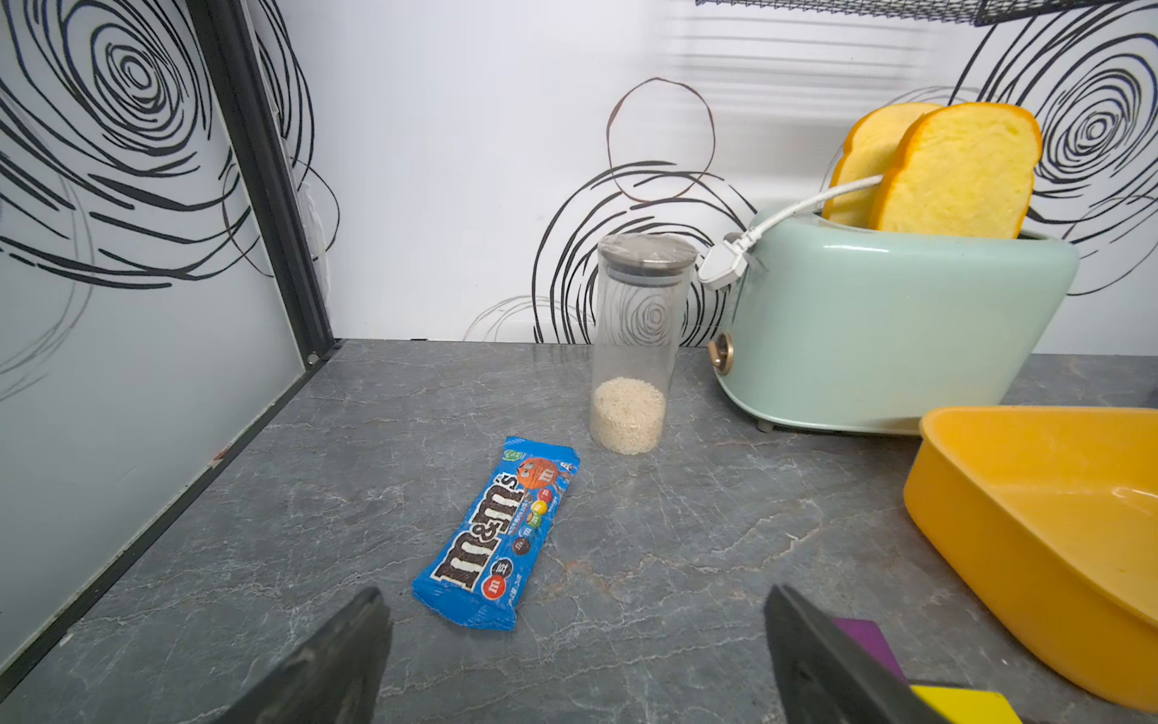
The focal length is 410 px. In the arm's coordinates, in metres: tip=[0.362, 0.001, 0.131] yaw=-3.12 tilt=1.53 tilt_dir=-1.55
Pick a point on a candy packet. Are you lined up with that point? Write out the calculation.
Candy packet: pixel (499, 533)
Where the gripper would land, going straight down: below the picture
Offset right in the picture: about -0.042 m
Offset up in the picture: about 0.113 m
Picture right, in the arm's axes = (cos(yaw), sin(yaw)) = (cos(-3.12), sin(-3.12)) = (-1.000, -0.022)
Picture up, in the arm's axes = (-sin(yaw), cos(yaw)) = (0.022, -1.000)
Move = offset right * picture right + offset up * picture up = -0.042 * (-1.000, -0.022) + 0.113 * (0.022, -1.000) = (0.044, -0.112) m
New position = tip + move = (0.362, 0.001) + (0.044, -0.112) = (0.406, -0.111) m
Distance to move = sqrt(0.044^2 + (-0.112)^2) = 0.120 m
Lined up (within 0.02 m)? 0.120 >= 0.02, so no
